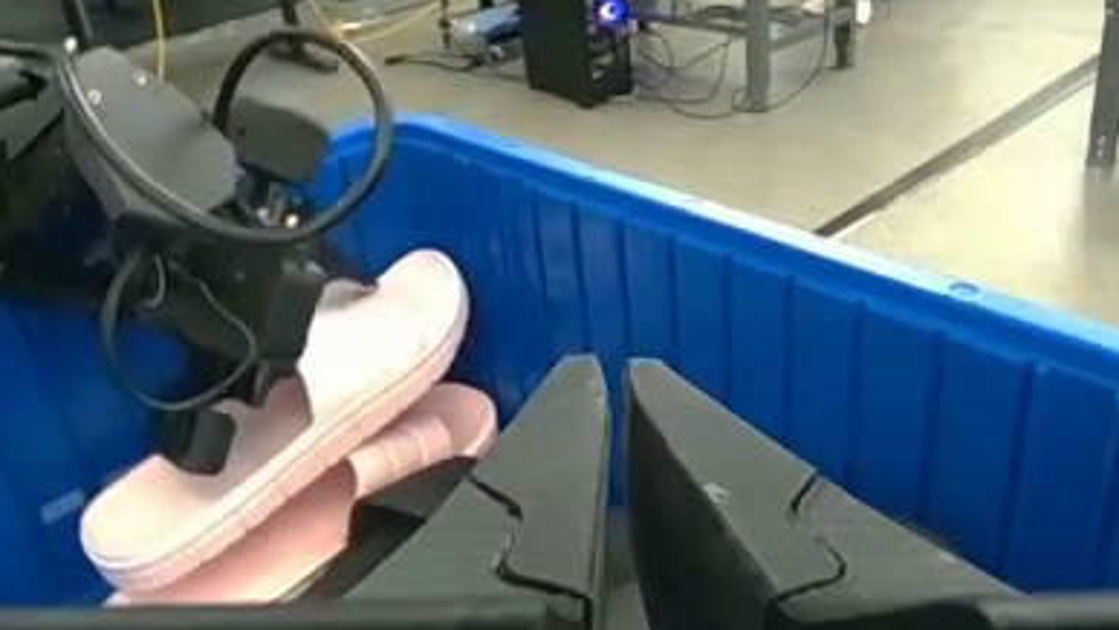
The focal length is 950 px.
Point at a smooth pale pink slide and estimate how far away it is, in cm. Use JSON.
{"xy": [172, 515], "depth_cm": 46.1}
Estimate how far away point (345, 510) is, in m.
0.512
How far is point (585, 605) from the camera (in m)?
0.063
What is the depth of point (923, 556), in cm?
6.3
